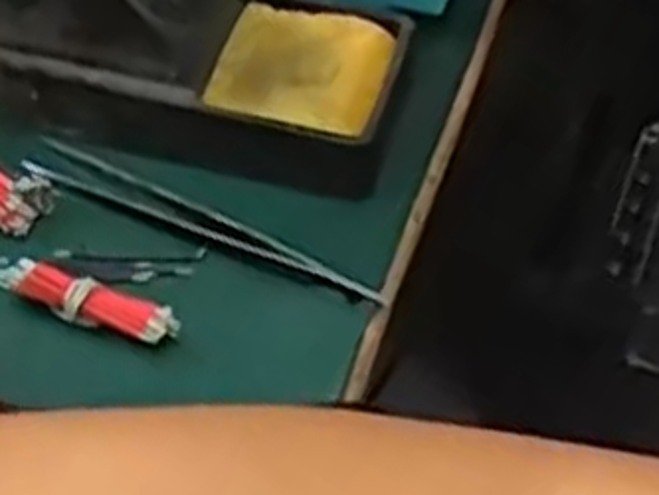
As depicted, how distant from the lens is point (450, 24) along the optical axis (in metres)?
0.515

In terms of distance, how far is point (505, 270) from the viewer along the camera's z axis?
112.5 centimetres

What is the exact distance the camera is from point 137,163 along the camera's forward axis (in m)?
0.468

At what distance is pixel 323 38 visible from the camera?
0.486 meters

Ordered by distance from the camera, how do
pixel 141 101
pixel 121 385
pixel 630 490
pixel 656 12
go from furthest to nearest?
pixel 656 12 > pixel 141 101 > pixel 121 385 > pixel 630 490

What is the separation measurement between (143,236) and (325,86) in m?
0.079

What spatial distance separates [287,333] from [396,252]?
0.048m

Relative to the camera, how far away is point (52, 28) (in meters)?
0.460

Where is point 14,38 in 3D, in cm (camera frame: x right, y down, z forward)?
(-10.5, -7.0, 46.4)

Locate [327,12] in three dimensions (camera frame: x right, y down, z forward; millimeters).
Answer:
(-1, -83, 500)

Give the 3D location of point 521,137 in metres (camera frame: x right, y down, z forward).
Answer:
(0.197, -0.114, 1.489)

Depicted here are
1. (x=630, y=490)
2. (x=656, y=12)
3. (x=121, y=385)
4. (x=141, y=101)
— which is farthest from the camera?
(x=656, y=12)

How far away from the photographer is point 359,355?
425 mm

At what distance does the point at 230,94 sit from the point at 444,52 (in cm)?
9.0

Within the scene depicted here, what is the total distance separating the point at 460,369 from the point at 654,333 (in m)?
0.157

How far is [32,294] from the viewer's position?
0.422m

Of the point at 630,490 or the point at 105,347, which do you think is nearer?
the point at 630,490

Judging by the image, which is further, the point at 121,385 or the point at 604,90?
the point at 604,90

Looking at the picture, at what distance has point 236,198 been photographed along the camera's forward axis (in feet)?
1.501

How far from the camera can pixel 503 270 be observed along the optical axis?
1.123m

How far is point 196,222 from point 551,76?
1.032 m

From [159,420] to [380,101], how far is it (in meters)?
0.169

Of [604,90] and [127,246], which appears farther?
[604,90]
